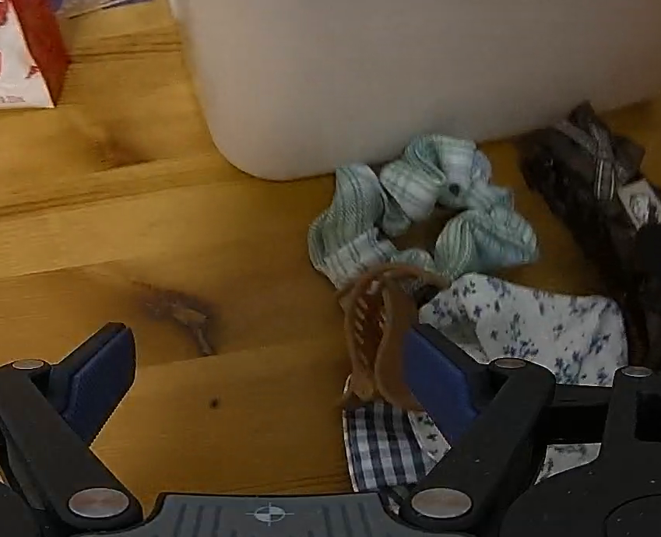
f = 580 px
Which one's nearer, the green scrunchie @ x=417, y=212 or the beige bin @ x=429, y=52?

beige bin

Along the viewing direction, how far away is the label @ x=644, y=205? Give it in cm. No need to be exact. Leave out the unit.

22

Let me know the depth of the floral cloth @ x=530, y=336. Give it in cm. No need to be exact. Leave out the unit.

20

The point at x=588, y=293 is how far from the camera? Give it in cm. No need to be exact. Leave out the unit.

24

Does the camera see the point at x=634, y=346 from a shorter distance than the point at x=252, y=156? Write 1 for yes and 0 for no.

1

Report the depth value at the point at x=368, y=430. Give it in cm. No need to be exact. Leave out the unit.

20

